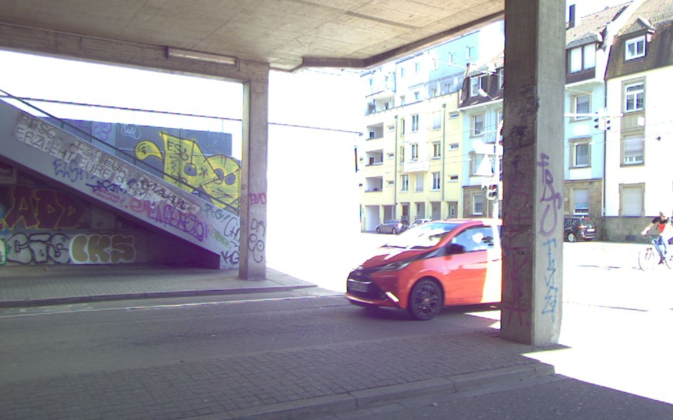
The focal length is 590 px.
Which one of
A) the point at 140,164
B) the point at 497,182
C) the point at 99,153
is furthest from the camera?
the point at 140,164

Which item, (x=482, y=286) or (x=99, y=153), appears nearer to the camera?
(x=482, y=286)

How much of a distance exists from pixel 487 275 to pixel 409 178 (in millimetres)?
51665

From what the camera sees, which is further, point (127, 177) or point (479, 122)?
point (479, 122)

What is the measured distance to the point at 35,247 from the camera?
569 inches

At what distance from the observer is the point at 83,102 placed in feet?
49.1

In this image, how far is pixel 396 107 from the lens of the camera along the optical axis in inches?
2460

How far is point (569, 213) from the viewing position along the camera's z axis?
4424cm

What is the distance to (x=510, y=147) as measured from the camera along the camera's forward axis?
6.66m

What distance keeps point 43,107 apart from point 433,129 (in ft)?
151

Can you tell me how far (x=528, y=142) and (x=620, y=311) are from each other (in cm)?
371

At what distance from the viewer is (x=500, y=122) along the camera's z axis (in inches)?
269

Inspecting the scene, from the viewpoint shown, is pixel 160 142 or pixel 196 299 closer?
pixel 196 299

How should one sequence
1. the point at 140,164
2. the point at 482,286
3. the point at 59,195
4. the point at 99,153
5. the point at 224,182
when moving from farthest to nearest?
the point at 224,182 > the point at 140,164 > the point at 59,195 > the point at 99,153 > the point at 482,286

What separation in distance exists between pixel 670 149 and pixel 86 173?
36320 mm

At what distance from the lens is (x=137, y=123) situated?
616 inches

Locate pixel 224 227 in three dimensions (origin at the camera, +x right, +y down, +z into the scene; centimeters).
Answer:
(-289, 43, 1502)

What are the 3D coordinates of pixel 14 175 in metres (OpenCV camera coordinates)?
(-7.86, -0.82, 14.21)

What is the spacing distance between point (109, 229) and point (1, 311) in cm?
645

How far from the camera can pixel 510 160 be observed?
261 inches

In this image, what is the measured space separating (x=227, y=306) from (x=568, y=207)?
39425 mm

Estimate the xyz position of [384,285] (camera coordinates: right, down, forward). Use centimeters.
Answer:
(76, 114, 927)

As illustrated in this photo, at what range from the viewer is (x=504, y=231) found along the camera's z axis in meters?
6.71
